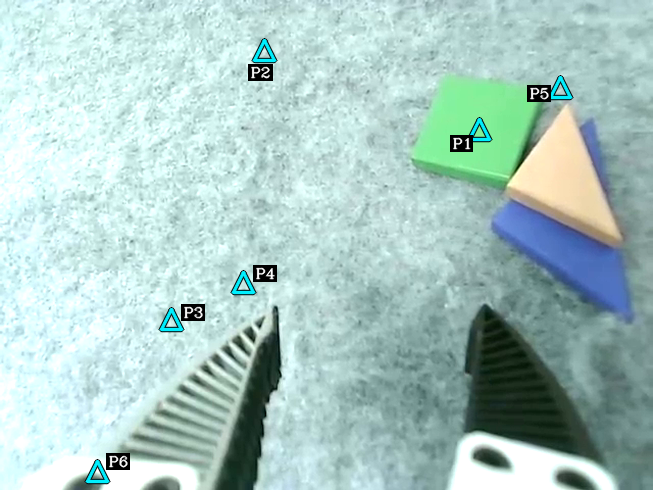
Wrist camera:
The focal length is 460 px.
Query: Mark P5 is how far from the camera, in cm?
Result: 16.9 centimetres
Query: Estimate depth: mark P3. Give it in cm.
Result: 18.3 centimetres
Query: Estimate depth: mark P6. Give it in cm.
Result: 7.0 centimetres
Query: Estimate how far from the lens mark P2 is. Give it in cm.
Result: 21.6 centimetres
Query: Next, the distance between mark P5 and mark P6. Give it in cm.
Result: 18.2 centimetres
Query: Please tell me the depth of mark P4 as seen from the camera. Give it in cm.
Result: 17.8 centimetres
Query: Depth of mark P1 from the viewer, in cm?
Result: 16.3 centimetres
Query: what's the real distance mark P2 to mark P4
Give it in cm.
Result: 11.2 centimetres
